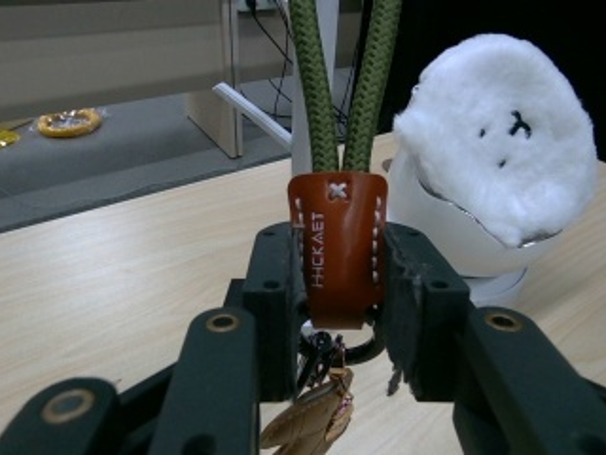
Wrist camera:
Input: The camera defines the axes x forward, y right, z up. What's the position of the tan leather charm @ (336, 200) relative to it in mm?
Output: [97, 7, 6]
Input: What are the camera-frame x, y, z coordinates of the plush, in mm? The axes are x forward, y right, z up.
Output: [287, 132, 71]
